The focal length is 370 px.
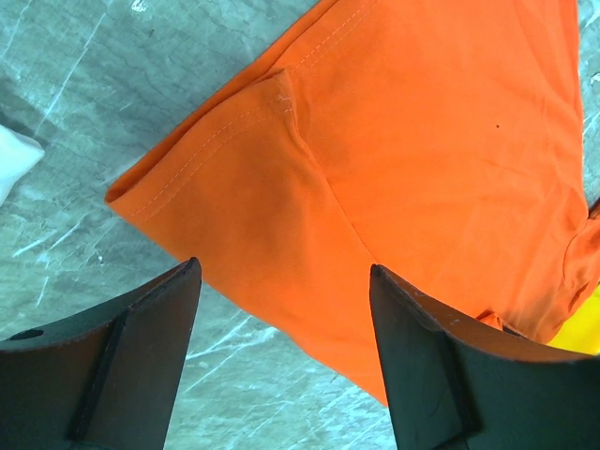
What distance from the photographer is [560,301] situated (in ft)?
1.725

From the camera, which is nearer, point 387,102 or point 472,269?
point 387,102

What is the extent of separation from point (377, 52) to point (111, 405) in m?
0.220

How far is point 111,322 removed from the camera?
84 millimetres

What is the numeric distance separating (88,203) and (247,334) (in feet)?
0.497

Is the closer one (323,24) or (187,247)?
(323,24)

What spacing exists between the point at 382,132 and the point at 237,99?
10.7 centimetres

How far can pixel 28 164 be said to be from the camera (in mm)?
152

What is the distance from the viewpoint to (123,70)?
0.170 meters

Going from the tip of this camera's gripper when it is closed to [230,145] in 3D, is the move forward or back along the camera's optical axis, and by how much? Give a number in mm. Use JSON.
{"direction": "forward", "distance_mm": 51}

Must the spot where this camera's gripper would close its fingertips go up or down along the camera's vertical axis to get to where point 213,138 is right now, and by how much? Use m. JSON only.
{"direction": "up", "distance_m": 0.065}

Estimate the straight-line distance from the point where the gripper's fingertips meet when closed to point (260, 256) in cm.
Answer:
9.8

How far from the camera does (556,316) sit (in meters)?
0.543

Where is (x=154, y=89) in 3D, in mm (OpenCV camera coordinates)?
(-71, -68, 180)

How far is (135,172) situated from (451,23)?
0.215 m

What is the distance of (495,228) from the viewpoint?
36.6 cm

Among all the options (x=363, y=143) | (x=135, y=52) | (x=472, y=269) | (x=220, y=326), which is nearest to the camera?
(x=135, y=52)

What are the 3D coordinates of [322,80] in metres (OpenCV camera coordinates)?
(0.014, -0.086, 0.213)

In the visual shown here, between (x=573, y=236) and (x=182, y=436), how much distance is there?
483mm

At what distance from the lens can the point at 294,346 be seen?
317 mm

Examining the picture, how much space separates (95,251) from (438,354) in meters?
0.192

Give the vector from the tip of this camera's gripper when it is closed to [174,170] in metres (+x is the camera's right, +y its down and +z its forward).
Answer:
(-0.058, -0.047, 0.039)

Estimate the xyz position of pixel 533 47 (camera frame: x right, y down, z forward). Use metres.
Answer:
(0.178, -0.137, 0.275)

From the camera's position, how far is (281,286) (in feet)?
0.869

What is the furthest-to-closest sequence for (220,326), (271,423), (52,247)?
(271,423) → (220,326) → (52,247)

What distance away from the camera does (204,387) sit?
29.3 centimetres

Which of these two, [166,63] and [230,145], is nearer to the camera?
[166,63]
